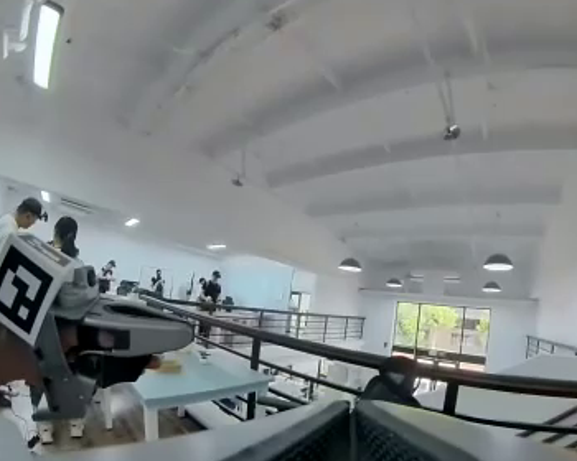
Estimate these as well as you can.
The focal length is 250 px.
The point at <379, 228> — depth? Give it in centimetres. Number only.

579.6

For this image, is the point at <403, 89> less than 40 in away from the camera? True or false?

false

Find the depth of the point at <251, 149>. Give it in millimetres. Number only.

4377

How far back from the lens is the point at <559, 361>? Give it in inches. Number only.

46.2

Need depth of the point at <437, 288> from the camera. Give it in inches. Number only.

211.1

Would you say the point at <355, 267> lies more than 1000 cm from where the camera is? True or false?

false

